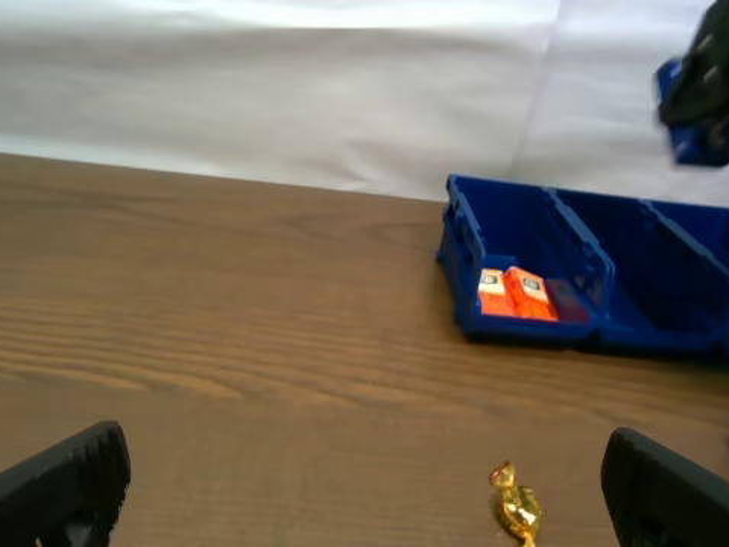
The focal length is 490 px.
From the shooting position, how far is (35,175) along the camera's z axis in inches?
20.90

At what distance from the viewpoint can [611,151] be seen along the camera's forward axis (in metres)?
0.58

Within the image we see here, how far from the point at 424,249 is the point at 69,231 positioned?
1.117 feet

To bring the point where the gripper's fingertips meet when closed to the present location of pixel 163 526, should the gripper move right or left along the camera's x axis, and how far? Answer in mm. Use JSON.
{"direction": "left", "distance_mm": 98}

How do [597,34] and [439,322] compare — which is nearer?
[439,322]

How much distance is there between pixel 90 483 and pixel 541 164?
59.5cm

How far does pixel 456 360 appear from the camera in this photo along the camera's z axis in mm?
371

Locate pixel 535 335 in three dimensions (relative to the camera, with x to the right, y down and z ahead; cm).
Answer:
(13.1, 4.7, 37.8)

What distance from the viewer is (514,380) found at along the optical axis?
14.25 inches

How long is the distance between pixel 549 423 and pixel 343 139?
1.267ft

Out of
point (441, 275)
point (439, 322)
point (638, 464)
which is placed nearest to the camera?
point (638, 464)

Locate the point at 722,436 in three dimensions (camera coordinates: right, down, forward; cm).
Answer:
(24.8, 11.3, 34.1)

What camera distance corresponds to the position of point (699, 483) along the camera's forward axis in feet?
0.24

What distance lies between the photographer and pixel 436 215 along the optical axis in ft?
1.91

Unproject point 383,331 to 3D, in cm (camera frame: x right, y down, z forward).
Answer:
(1.5, 4.6, 38.8)

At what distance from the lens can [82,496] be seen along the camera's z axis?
81mm

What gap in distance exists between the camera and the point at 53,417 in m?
0.28

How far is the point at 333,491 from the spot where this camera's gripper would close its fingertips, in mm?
190

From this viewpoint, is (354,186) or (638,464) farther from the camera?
(354,186)

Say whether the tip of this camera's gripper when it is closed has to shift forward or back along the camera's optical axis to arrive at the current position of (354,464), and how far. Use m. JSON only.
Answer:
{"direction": "forward", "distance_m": 0.187}

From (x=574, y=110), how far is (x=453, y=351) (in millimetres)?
350

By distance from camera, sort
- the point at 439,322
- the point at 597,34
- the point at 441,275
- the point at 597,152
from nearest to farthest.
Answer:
the point at 439,322 → the point at 441,275 → the point at 597,34 → the point at 597,152

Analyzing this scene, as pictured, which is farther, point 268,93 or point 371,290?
point 268,93

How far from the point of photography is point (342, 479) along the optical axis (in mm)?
274

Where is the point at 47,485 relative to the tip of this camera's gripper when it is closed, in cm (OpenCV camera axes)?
(-4.6, -0.5, -2.5)

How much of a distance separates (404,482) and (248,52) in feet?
1.51

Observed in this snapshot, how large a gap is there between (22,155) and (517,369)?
0.59 metres
